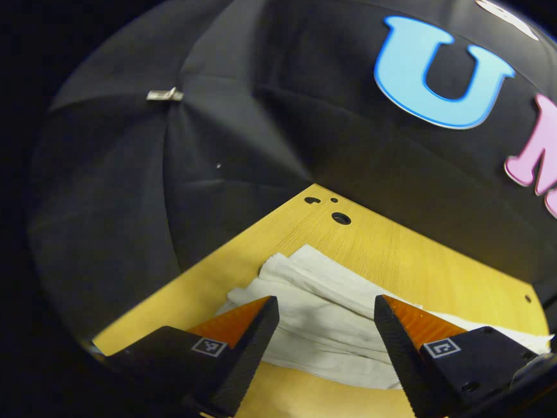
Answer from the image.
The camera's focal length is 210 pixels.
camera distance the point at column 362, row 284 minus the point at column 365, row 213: -9.9in.
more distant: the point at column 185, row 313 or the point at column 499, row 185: The point at column 499, row 185.
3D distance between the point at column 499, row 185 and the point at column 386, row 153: 13.1in.
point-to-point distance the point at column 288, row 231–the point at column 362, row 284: 7.1in.
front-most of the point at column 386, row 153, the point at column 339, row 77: The point at column 339, row 77.
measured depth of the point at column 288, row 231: 15.7in.
